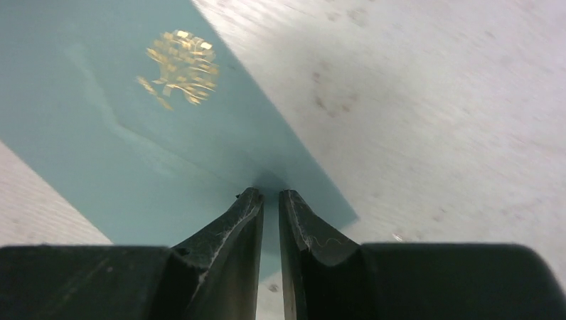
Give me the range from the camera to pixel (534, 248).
Roughly 175 millimeters from the viewpoint.
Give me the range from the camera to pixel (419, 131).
Roughly 150 millimeters from the viewpoint.
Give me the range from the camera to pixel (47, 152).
Roughly 145 millimeters from the viewpoint.
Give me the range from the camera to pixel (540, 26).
Roughly 138 millimeters from the viewpoint.
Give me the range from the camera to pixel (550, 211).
Roughly 168 millimeters from the viewpoint.
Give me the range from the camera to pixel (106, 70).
Roughly 134 millimeters from the viewpoint.
